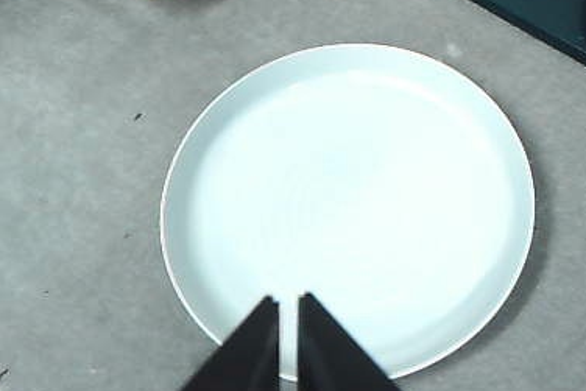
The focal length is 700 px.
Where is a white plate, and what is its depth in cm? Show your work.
Pixel: (354, 175)
Endpoints: (160, 214), (533, 208)
Size in the image = sqrt((533 - 160)^2 + (214 - 208)^2) = 373 px
Real size: about 18.5 cm
Depth = focal length * real size / size in the image = 700 * 18.5 / 373 = 34.7 cm
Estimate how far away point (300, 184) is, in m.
0.37
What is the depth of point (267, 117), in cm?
39.6
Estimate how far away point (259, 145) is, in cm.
38.9
